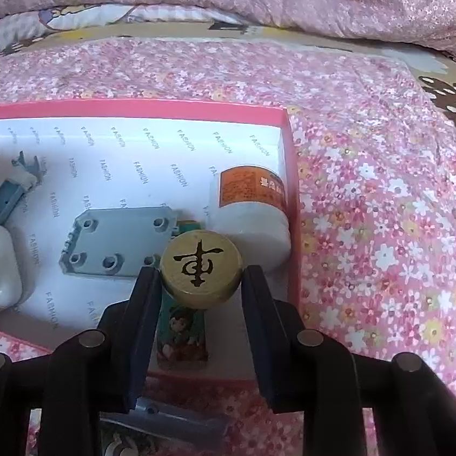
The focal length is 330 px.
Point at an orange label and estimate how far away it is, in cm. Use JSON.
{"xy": [243, 184], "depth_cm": 16.2}
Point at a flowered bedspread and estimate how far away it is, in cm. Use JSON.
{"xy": [417, 257], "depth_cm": 15.5}
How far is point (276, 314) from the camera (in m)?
0.088
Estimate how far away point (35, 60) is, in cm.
45.9
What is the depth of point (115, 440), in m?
0.108
